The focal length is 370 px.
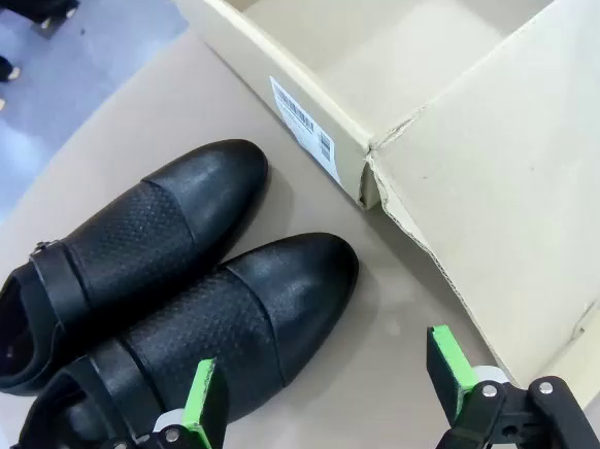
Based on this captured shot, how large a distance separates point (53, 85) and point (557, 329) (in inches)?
83.82

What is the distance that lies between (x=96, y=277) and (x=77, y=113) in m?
1.647

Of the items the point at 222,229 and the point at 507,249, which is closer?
the point at 507,249

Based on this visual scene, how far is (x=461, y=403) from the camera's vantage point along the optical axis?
0.322 ft

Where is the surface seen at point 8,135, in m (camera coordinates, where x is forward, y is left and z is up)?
(1.572, 1.595, 0.499)

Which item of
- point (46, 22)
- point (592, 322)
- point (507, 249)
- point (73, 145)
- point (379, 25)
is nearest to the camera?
point (507, 249)

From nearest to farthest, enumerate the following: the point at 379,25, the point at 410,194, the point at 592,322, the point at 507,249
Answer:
the point at 410,194, the point at 507,249, the point at 592,322, the point at 379,25

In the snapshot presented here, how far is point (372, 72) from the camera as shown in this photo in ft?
0.891

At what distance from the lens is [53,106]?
1.519m

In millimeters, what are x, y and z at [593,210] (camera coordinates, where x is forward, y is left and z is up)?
(180, -180, 10)

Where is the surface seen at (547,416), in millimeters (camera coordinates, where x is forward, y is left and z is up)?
(73, -65, -50)

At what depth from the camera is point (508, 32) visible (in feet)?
0.853

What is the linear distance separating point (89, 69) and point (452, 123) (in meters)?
1.883

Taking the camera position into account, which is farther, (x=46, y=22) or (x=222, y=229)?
(x=46, y=22)

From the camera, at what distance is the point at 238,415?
0.216 meters

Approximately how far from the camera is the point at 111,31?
5.014ft

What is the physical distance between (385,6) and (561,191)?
0.215 m

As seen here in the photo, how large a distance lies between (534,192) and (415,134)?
7.7 cm

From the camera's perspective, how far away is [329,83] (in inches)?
10.82

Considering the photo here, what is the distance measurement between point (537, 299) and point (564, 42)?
145 millimetres

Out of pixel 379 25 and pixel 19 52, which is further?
pixel 19 52

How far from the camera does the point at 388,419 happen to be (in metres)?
0.229

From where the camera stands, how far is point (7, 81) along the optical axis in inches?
65.34
